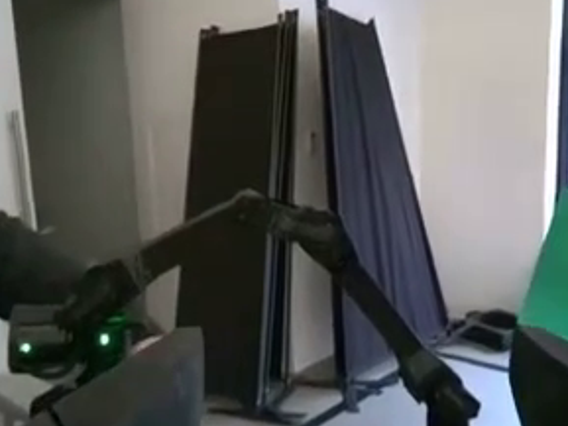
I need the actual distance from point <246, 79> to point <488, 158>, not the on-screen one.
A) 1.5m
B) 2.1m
A)
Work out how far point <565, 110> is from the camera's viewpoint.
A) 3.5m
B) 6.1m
A)
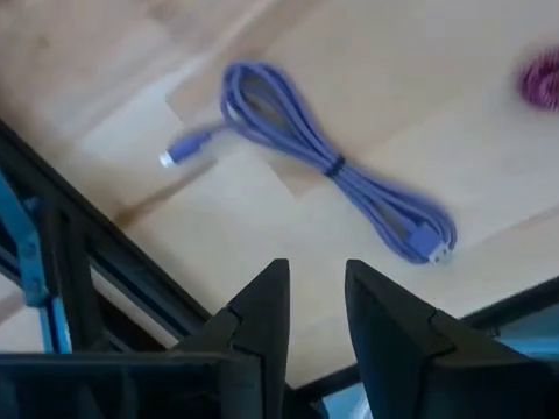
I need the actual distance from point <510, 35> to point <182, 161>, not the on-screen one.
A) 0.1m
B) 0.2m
B)
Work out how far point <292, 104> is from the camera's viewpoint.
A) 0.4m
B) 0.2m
B)
